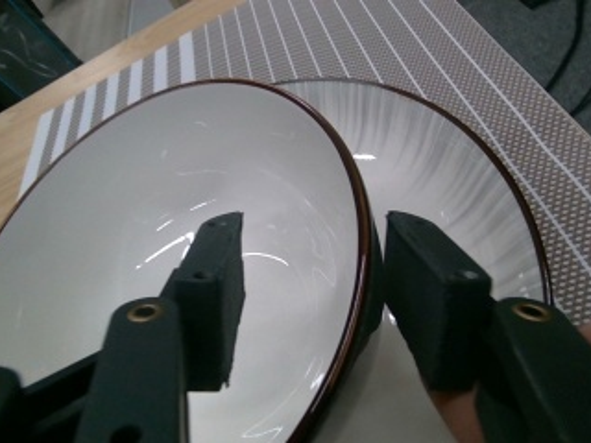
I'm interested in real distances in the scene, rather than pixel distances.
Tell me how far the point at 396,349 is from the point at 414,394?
1.4 cm

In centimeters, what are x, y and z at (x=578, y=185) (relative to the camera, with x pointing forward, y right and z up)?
(13.8, 9.6, 1.2)

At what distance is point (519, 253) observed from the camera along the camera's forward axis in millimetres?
106

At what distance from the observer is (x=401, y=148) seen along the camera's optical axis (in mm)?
151

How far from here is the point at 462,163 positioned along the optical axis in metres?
0.13

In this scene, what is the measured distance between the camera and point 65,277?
0.13m

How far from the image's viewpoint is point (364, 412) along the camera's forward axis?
122mm

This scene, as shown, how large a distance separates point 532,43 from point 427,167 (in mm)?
1130

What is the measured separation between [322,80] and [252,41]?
0.402 ft

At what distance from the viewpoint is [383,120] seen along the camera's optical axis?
6.08 inches

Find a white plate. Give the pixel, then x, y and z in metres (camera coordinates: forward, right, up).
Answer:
(446,174), at (0.136, 0.050, 0.016)

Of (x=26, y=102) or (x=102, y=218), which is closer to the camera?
(x=102, y=218)

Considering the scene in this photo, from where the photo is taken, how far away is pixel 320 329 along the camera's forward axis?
0.14 m

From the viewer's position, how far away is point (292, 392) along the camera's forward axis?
0.13 m

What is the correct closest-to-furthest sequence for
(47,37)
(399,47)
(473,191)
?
(473,191)
(399,47)
(47,37)

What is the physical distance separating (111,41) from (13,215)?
2.22 m

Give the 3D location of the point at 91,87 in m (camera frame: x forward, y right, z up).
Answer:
(0.324, -0.169, 0.111)
